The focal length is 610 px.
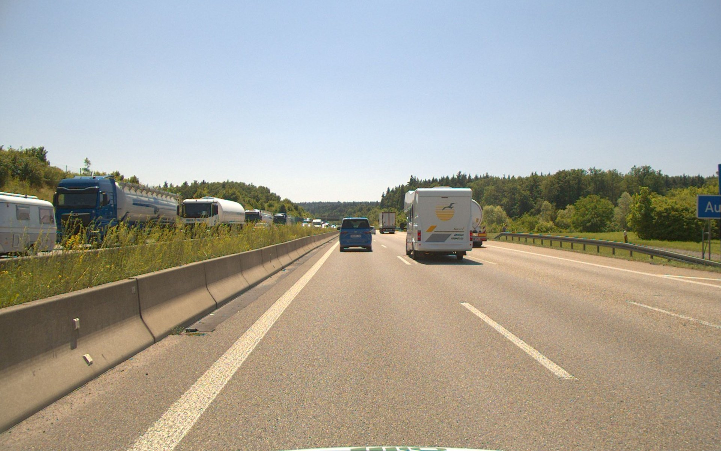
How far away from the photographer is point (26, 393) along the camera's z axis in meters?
4.75

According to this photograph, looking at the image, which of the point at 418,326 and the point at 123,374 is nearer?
the point at 123,374

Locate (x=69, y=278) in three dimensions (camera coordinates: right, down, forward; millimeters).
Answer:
(-3333, 602, 6798)

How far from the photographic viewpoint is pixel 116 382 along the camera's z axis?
5800 millimetres

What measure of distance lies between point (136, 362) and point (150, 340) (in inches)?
30.7

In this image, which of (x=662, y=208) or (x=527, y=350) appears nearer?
(x=527, y=350)

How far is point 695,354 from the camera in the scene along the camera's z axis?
23.8 feet

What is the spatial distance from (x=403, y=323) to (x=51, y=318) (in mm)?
5226

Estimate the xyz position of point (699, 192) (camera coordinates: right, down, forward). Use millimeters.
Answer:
(14045, -1195, 25562)

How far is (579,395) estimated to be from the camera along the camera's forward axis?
5.41 m

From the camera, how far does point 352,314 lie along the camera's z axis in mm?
10252

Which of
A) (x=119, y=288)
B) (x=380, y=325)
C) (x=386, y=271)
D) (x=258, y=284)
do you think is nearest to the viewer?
(x=119, y=288)

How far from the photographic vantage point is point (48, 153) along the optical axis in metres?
76.9

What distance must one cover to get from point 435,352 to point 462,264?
52.5 feet

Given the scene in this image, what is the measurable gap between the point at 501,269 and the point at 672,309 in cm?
961

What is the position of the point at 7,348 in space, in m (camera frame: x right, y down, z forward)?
(-2.81, 0.94, 4.74)

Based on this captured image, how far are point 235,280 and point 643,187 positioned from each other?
165 ft

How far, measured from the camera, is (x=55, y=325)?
5498 mm

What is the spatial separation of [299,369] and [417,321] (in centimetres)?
353

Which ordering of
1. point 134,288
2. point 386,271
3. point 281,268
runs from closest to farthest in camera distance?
1. point 134,288
2. point 386,271
3. point 281,268

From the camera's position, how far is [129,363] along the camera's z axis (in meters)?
6.66

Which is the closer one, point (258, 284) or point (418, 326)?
point (418, 326)

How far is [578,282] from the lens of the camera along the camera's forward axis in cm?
1596
